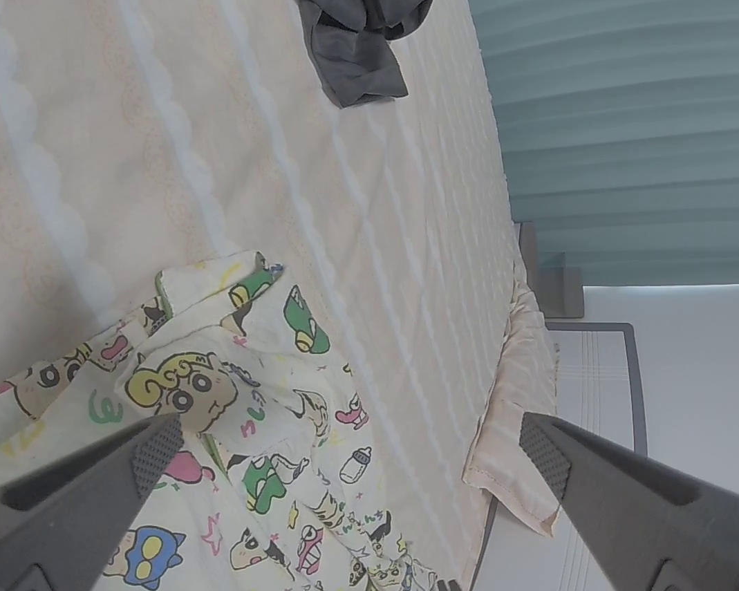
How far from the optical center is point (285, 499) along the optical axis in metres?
0.24

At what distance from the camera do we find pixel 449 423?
59.2 cm

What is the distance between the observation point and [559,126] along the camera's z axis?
1.24 meters

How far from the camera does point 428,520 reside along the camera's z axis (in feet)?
1.75

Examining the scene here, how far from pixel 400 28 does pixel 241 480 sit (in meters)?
0.45

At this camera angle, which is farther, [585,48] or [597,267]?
[597,267]

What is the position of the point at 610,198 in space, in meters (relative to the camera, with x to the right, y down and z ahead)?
(1.037, -0.386, 1.336)

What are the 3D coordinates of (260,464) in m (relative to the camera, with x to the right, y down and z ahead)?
(-0.070, 0.112, 0.222)

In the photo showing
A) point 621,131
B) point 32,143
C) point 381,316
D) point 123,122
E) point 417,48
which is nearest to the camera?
point 32,143

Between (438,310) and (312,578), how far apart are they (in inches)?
14.53

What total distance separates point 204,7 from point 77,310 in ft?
0.64

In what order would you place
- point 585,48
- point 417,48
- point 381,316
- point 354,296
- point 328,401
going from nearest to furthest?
point 328,401
point 354,296
point 381,316
point 417,48
point 585,48

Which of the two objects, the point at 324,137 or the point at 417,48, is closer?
the point at 324,137

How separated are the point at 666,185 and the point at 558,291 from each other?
658mm

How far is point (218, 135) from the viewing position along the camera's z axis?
0.19 meters

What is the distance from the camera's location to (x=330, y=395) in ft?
0.84

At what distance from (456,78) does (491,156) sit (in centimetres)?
33.0

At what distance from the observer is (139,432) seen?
0.08 metres

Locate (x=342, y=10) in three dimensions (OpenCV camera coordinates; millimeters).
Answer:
(-21, -251, 257)

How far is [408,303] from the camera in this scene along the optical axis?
16.96 inches

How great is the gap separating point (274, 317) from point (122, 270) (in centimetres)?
8.3

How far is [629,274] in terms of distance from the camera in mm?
1513

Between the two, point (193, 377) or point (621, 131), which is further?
point (621, 131)
